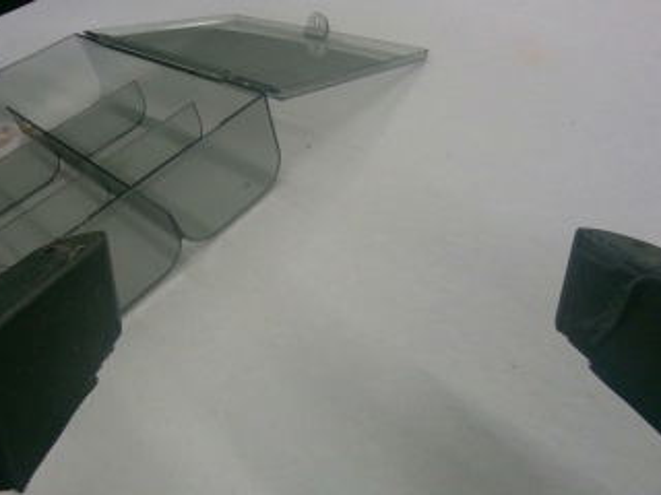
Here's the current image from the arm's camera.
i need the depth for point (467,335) Roughly 14.8 centimeters from the viewpoint.
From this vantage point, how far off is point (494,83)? 24.2 centimeters, roughly.
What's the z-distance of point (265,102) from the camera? Roughly 18.4 centimeters.
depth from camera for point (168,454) Close to 13.4 centimeters.
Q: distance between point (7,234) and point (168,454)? Best guess: 15.5 centimeters.
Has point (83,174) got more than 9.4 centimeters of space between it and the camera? yes
